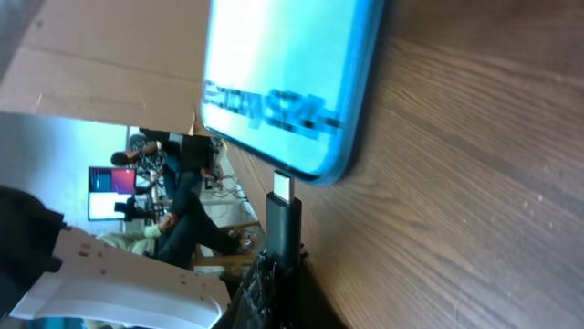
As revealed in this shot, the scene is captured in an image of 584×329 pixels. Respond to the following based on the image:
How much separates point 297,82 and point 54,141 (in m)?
4.048

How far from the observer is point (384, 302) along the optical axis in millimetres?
340

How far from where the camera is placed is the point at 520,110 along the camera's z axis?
9.30 inches

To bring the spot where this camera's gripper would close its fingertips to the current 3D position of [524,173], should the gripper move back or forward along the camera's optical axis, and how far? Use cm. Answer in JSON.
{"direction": "forward", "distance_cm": 13.7}

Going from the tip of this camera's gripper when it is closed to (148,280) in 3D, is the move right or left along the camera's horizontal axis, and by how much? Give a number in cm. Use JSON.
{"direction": "left", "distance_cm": 13.7}

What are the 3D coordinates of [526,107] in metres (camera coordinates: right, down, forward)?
(0.188, -0.044, 0.233)

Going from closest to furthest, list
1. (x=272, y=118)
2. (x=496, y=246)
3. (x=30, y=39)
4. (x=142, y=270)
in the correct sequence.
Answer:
1. (x=272, y=118)
2. (x=496, y=246)
3. (x=142, y=270)
4. (x=30, y=39)

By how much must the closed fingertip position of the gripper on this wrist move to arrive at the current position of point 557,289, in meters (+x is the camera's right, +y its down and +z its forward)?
(0.191, 0.055, 0.115)

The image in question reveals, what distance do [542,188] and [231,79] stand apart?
0.816 ft

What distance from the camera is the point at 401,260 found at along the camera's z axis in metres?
0.325

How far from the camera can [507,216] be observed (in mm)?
239

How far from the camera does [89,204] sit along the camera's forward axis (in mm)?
2491

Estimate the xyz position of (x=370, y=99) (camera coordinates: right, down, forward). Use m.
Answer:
(0.105, -0.082, 0.381)

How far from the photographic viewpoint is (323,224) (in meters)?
0.448

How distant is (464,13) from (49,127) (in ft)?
13.095

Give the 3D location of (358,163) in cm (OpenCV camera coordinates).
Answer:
(9.2, 0.0, 39.5)

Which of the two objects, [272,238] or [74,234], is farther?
[74,234]

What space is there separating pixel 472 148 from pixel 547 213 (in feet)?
0.247

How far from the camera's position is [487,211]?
25.2 centimetres

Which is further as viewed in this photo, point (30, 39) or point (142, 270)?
point (30, 39)

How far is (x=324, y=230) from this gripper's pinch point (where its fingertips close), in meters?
0.359

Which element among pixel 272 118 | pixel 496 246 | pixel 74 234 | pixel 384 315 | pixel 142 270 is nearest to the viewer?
pixel 272 118

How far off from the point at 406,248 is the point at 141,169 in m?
3.046

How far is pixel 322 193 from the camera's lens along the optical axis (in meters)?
0.457

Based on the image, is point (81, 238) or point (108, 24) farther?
point (108, 24)

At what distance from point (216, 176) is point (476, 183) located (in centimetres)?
296.2

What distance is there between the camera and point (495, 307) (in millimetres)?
241
